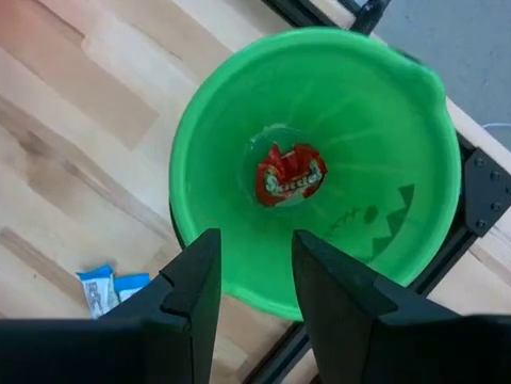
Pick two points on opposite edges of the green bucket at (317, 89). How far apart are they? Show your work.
Physical size ≈ 16.8 cm
Opposite edges: (171, 208), (454, 133)
Size in the image = √((454 - 171)² + (208 - 133)²) = 293 px
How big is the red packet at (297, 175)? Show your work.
Physical size ≈ 6.0 cm
Opposite edges: (257, 175), (325, 175)
Size in the image = 325 - 257 = 68 px
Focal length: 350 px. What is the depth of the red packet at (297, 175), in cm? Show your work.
Distance from the camera = focal length · physical size / size in the image = 350 · 6.0 / 68 = 30.9 cm
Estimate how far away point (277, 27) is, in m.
0.318
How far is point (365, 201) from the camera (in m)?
0.279
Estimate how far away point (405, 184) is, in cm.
23.5
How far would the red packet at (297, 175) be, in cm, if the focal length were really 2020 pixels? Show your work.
Distance from the camera = focal length · physical size / size in the image = 2020 · 6.0 / 68 = 178.2 cm
